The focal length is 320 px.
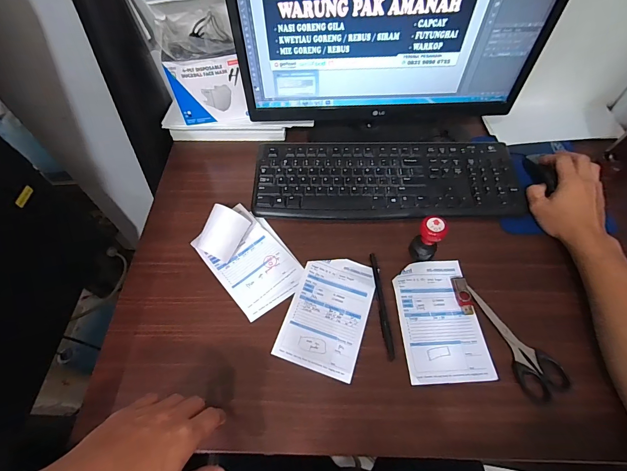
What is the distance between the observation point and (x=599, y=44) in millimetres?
593

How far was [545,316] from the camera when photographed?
0.436 m

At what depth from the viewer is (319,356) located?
0.418 meters

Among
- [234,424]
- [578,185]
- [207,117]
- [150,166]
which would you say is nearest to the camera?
[234,424]

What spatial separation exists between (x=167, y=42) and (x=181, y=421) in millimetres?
493

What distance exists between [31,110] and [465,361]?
901 mm

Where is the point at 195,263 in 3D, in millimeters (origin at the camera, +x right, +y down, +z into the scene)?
(-178, 43, 480)

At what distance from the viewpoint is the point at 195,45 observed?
45.3cm

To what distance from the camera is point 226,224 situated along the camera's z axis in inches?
19.05

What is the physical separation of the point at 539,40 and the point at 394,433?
55.0 centimetres

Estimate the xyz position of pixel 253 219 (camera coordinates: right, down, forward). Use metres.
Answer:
(-0.099, -0.027, 0.528)

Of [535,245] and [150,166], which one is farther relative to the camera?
[150,166]

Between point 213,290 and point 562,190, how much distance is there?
54.1 cm

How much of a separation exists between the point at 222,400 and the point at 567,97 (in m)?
0.822

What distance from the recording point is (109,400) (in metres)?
0.396

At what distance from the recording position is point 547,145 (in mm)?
610

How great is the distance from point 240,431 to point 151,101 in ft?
1.841

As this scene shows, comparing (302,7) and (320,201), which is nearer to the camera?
(302,7)

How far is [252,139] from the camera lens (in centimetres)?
64.1

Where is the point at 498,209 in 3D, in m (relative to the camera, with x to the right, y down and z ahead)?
(0.294, -0.042, 0.515)

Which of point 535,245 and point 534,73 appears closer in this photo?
point 535,245

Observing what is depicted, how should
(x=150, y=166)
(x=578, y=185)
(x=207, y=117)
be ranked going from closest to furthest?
(x=578, y=185), (x=207, y=117), (x=150, y=166)

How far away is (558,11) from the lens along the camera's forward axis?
0.416m
